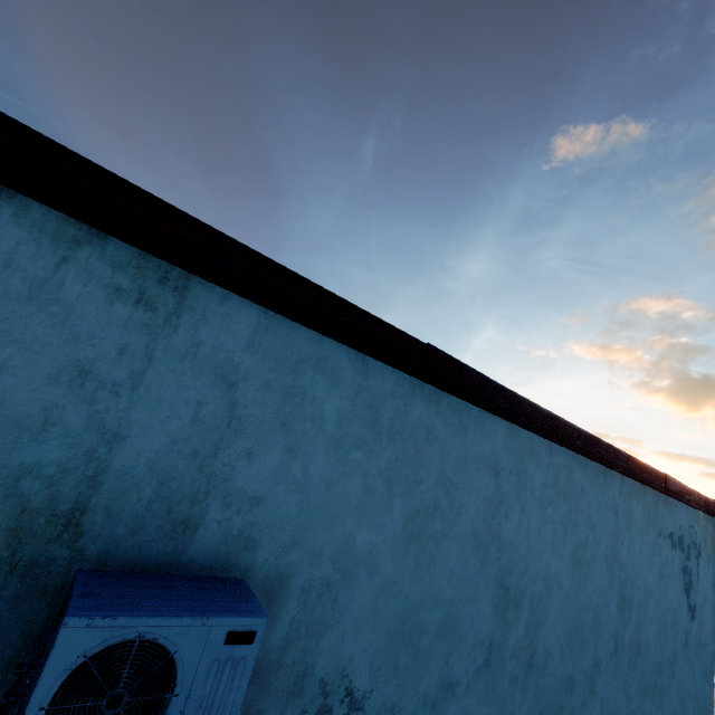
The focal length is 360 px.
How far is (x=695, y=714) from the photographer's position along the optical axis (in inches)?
218

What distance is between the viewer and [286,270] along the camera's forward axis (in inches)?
84.2

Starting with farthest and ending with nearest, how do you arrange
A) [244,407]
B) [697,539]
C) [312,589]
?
[697,539]
[312,589]
[244,407]

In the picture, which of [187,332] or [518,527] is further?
[518,527]

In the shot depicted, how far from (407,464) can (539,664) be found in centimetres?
265

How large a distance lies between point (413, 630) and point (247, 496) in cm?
170

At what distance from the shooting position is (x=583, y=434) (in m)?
3.97

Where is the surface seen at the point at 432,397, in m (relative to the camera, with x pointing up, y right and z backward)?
(-0.32, 0.60, -2.86)

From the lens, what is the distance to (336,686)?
226cm

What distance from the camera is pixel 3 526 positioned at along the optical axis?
4.85 feet

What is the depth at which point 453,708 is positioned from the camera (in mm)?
2785

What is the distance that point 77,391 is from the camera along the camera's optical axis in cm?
163

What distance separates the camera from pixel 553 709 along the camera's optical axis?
3510 mm

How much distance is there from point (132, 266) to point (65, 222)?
310 mm

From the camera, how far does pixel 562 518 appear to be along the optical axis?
3.79 meters

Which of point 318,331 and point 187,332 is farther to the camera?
point 318,331

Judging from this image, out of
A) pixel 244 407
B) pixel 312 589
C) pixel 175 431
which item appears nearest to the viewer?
pixel 175 431

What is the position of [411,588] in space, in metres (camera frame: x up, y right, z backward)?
(-1.70, 0.40, -2.63)

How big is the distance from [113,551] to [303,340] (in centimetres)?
142

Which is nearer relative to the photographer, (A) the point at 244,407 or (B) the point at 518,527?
(A) the point at 244,407

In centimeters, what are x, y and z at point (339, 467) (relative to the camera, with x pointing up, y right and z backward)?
(-73, -12, -236)

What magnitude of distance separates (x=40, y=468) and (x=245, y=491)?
92 centimetres

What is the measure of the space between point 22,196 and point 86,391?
2.94ft
